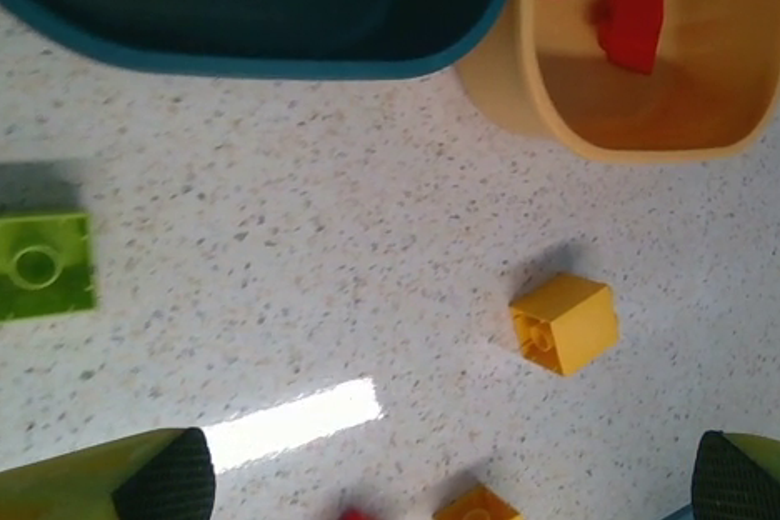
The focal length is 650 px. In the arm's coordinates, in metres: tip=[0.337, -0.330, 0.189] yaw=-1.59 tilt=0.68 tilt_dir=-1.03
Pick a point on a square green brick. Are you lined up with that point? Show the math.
Square green brick: pixel (34, 269)
Going straight down, the gripper lands at: (183, 267)
Error right in the picture ≈ -0.047 m
Error up in the picture ≈ 0.007 m
Picture right, in the arm's axes = (cos(yaw), sin(yaw)) = (cos(-1.59), sin(-1.59)) = (-0.019, -1.000)
Picture up, in the arm's axes = (-sin(yaw), cos(yaw)) = (1.000, -0.019)
Move = error right · picture right + error up · picture up = -0.047 · (-0.019, -1.000) + 0.007 · (1.000, -0.019) = (0.008, 0.047) m
Target = tip + move = (0.337, -0.330) + (0.008, 0.047) = (0.345, -0.283) m
Length of the move = √(0.008² + 0.047²) = 0.048 m
Lined up (within 0.02 m)? 0.048 ≥ 0.02, so no
